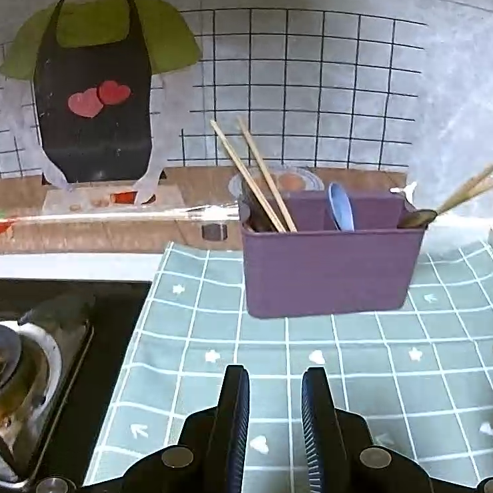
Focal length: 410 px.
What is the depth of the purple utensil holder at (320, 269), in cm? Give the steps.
Actual span ≈ 18.2 cm
Edge pixels: (243, 257), (420, 246)
Span in the image = sqrt((420 - 243)^2 + (257 - 246)^2) = 177 px
Depth = focal length * actual span / span in the image = 410 * 18.2 / 177 = 42.2 cm
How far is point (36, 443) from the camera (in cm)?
27.3
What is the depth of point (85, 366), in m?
0.36
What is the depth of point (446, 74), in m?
0.42
